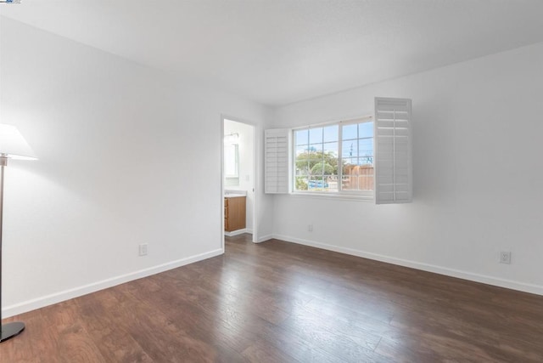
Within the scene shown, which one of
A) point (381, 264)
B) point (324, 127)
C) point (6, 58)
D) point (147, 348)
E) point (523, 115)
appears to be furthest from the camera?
point (324, 127)

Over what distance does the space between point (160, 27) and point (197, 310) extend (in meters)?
2.48

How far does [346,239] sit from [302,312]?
1.87m

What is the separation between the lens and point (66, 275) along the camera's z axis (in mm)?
2369

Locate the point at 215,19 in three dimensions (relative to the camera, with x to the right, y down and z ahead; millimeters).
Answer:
(-466, -1337, 2066)

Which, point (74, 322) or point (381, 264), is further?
point (381, 264)

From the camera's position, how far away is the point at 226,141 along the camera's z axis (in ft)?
18.0

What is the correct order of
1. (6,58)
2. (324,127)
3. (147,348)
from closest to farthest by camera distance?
(147,348) < (6,58) < (324,127)

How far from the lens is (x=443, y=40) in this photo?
2398mm

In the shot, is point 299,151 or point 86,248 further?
point 299,151

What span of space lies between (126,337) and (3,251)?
1.30m

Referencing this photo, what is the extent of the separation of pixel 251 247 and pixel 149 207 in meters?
1.77

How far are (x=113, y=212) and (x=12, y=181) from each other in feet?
2.68

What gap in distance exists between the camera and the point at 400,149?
10.0ft

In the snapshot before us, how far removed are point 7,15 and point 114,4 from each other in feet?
3.14

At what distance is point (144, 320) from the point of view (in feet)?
6.67

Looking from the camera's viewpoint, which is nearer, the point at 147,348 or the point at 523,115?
the point at 147,348

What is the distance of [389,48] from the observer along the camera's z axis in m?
2.54

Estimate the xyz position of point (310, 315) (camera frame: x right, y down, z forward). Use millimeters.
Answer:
(331, 1125, 2102)

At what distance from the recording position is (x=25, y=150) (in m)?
1.81

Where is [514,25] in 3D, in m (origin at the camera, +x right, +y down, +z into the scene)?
(2.12, -1.36, 2.19)

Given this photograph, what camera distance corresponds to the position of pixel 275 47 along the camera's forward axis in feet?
8.18

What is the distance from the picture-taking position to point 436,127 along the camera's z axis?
9.93 ft
